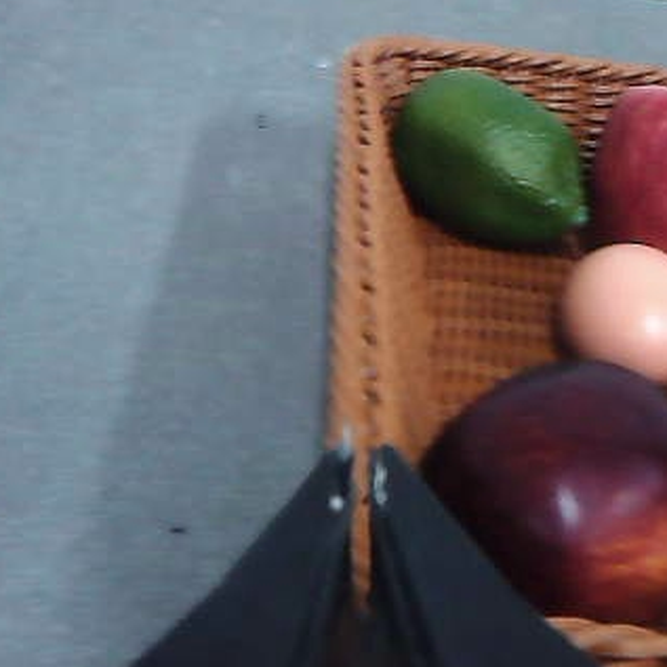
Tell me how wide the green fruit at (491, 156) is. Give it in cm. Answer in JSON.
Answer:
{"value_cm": 5.9}
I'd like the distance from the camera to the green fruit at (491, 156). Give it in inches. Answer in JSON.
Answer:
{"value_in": 13.7}
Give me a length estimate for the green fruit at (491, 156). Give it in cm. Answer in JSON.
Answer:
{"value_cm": 8.3}
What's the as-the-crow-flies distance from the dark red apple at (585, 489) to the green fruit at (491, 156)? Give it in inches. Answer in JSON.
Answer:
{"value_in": 6.8}
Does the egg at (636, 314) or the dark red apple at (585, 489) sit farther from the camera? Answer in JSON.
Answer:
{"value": "egg"}
